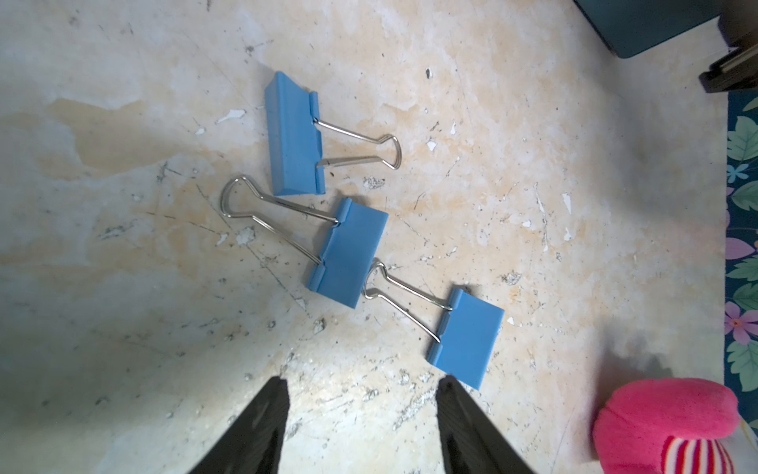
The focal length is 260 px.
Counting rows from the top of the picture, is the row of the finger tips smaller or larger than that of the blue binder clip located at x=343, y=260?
The row number is larger for the finger tips.
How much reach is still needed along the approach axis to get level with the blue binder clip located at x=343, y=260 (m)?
The blue binder clip located at x=343, y=260: 0.058 m.
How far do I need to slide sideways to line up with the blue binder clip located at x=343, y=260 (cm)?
For the blue binder clip located at x=343, y=260: 1.3 cm left.
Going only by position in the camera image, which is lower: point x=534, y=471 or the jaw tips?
In the camera image, point x=534, y=471 appears lower than the jaw tips.
